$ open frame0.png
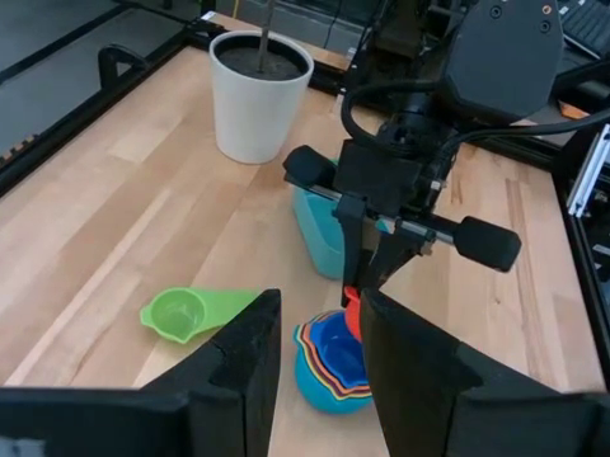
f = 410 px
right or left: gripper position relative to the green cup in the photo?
right
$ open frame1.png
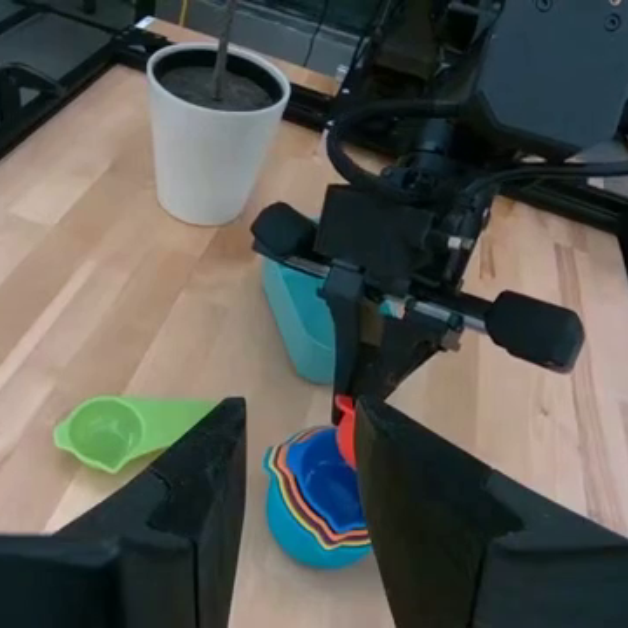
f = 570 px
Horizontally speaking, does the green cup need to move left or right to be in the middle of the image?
right
